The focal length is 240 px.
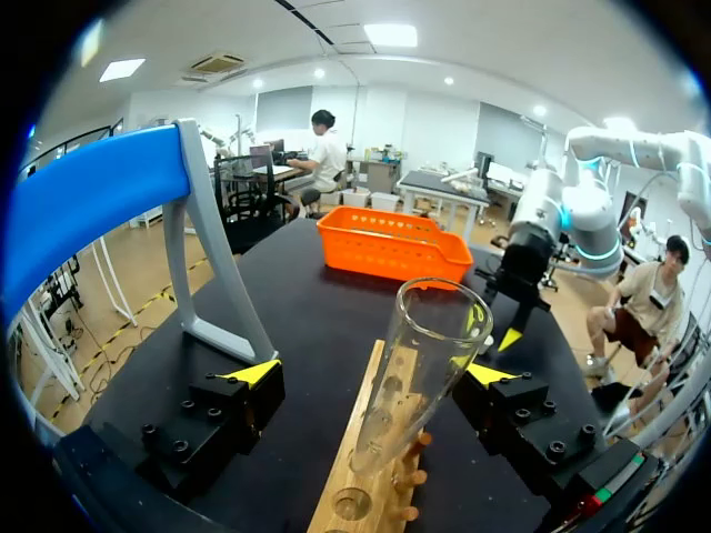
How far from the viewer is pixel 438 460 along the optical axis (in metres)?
0.172

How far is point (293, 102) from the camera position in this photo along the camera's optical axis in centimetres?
432.9

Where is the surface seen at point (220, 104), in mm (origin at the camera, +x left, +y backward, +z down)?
(3322, -3483, -3924)

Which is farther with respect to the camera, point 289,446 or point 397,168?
point 397,168

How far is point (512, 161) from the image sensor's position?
408.9 centimetres

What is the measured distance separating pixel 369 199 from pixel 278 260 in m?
3.394

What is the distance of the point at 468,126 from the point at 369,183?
274.7 cm

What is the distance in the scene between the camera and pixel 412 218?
508 mm

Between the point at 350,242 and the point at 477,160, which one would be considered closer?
the point at 350,242

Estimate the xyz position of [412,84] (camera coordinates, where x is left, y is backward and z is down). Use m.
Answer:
(-0.940, -3.572, -3.947)

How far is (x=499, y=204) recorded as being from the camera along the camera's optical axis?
14.600 feet

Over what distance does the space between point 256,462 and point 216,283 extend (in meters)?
0.326

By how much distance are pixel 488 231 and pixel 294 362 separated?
12.502 feet

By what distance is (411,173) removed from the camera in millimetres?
2301

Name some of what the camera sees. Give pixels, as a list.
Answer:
- clear glass test tube [428,332]

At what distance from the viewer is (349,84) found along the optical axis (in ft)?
12.907

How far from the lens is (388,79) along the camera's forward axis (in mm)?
3420
